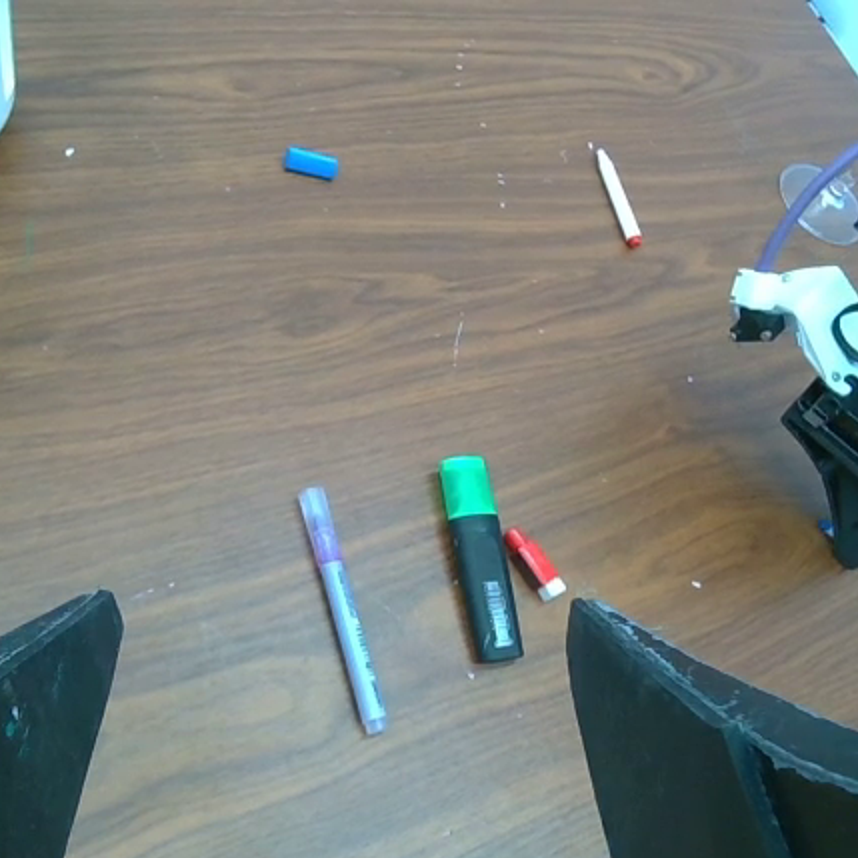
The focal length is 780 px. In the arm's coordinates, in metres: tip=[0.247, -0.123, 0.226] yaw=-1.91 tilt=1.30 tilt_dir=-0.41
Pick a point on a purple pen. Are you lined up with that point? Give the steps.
Purple pen: at (347, 631)
Spot straight below the gripper: (226, 750)
Error right in the image ≈ 0.050 m
Error up in the image ≈ 0.054 m
Image right, in the arm's axes = (cos(yaw), sin(yaw)) = (cos(-1.91), sin(-1.91)) = (-0.333, -0.943)
Image up, in the arm's axes = (-sin(yaw), cos(yaw)) = (0.943, -0.333)
Move = error right × image right + error up × image up = 0.050 × (-0.333, -0.943) + 0.054 × (0.943, -0.333) = (0.034, -0.065) m
New position = tip + move = (0.247, -0.123) + (0.034, -0.065) = (0.281, -0.188) m
Length of the move = √(0.034² + (-0.065)²) = 0.073 m
Lined up (within 0.02 m)? 0.073 ≥ 0.02, so no
